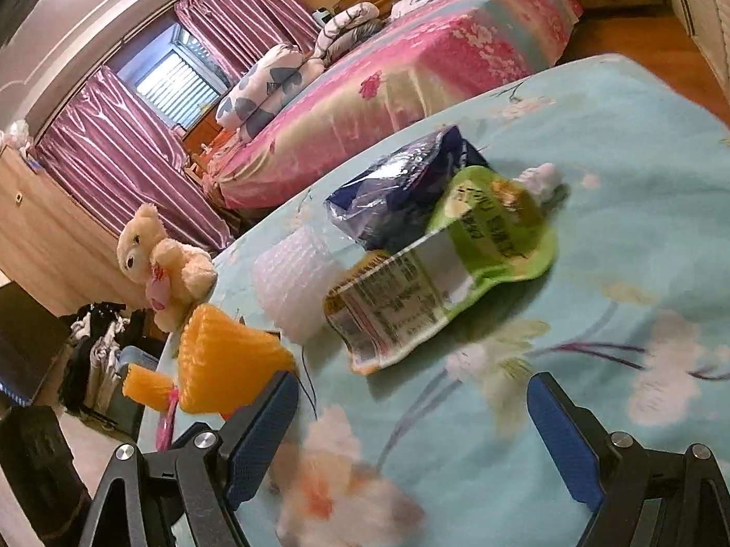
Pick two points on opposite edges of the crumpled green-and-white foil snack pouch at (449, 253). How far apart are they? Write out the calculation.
True size ≈ 11.2 cm
Opposite edges: (330, 326), (537, 201)
Size in pixels = √((537 - 330)² + (326 - 201)²) = 242 px
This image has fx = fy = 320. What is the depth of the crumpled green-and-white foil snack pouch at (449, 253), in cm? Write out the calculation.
Distance from the camera = focal length × true size / size in pixels = 320 × 11.2 / 242 = 14.8 cm
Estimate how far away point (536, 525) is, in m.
0.08
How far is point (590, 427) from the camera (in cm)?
7.2
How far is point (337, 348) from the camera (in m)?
0.18
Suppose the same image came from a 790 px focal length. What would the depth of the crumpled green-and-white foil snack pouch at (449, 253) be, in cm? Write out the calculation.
Distance from the camera = focal length × true size / size in pixels = 790 × 11.2 / 242 = 36.6 cm
